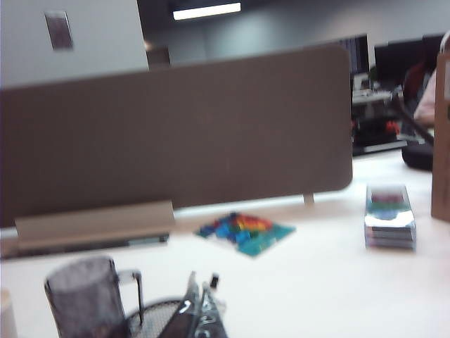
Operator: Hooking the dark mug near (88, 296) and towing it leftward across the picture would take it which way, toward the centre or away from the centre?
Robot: away from the centre
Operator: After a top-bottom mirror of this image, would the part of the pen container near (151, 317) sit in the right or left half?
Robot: left
